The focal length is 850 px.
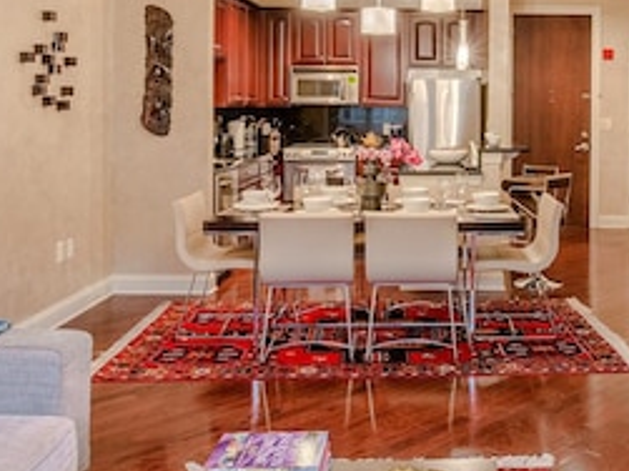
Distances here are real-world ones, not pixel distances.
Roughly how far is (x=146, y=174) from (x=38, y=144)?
103 cm

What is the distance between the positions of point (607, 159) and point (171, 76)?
16.4 ft

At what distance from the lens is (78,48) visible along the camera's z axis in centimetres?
563

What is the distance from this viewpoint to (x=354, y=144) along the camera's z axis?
28.8 feet

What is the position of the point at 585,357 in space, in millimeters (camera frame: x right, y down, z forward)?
(1426, 643, 4398)

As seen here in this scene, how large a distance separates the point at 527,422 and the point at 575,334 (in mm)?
1373

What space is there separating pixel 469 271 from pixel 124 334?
79.2 inches

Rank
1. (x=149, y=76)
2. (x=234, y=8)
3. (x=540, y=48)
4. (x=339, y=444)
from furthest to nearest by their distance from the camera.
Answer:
(x=540, y=48)
(x=234, y=8)
(x=149, y=76)
(x=339, y=444)

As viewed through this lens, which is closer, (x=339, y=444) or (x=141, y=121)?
(x=339, y=444)

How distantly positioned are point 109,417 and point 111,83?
2.88 metres

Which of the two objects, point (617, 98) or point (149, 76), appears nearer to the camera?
point (149, 76)

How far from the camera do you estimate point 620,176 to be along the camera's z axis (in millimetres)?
8776

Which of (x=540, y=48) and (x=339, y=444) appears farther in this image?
(x=540, y=48)

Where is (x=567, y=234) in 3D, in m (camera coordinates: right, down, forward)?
(2.60, 0.00, 8.48)

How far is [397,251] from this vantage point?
446 centimetres

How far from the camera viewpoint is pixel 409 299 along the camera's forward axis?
19.3 ft

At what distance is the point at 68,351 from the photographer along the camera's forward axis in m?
3.02

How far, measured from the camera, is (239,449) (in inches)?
93.1

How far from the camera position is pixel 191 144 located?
20.0 feet

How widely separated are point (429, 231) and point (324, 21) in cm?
484

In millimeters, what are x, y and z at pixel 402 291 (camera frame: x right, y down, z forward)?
(644, 396, 6161)

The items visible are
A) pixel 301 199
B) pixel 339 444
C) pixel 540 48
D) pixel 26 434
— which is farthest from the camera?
pixel 540 48

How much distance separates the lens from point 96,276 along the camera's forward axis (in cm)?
610
